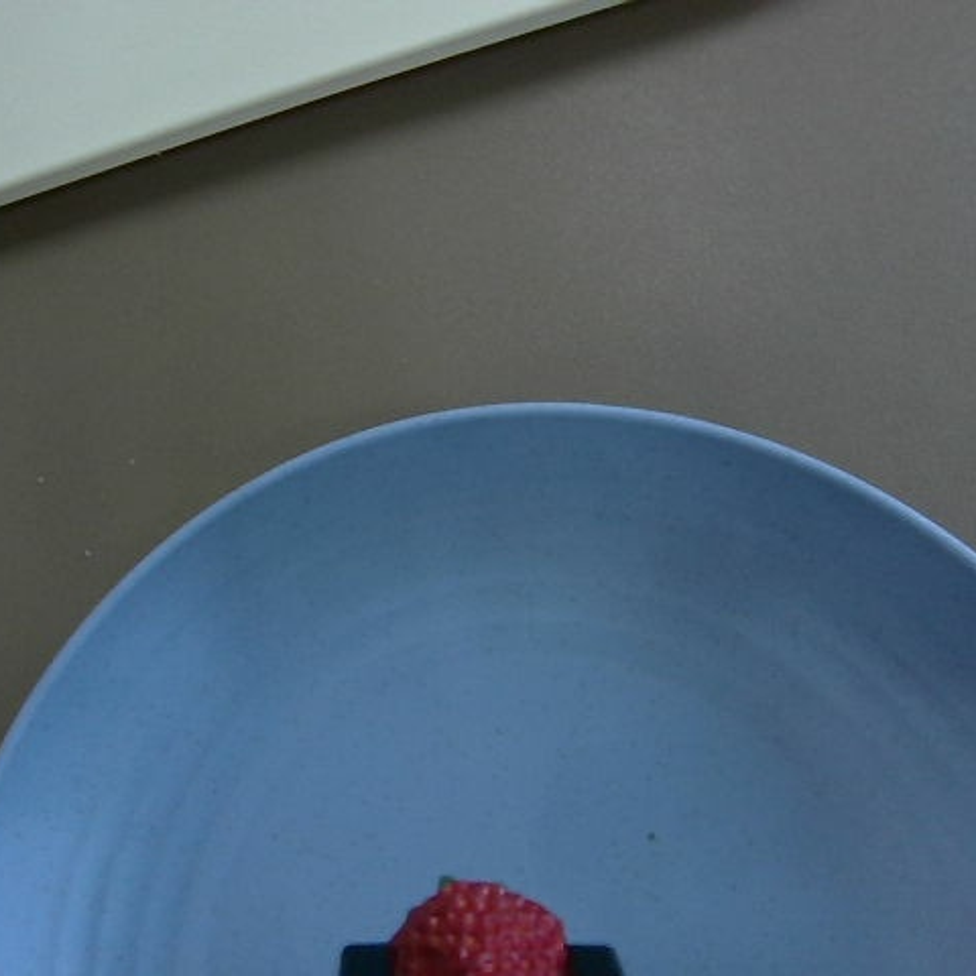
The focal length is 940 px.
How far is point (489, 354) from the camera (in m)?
0.22
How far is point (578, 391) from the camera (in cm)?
21.6
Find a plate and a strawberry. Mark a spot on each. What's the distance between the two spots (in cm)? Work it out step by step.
Plate: at (631, 665), depth: about 19.1 cm
Strawberry: at (472, 930), depth: about 11.7 cm
Difference across the image: about 4.2 cm
Depth difference = 19.1 - 11.7 = 7.4 cm
Total distance = sqrt(difference across the image^2 + depth difference^2) = sqrt(4.2^2 + 7.4^2) = 8.5 cm
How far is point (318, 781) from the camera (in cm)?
19.5
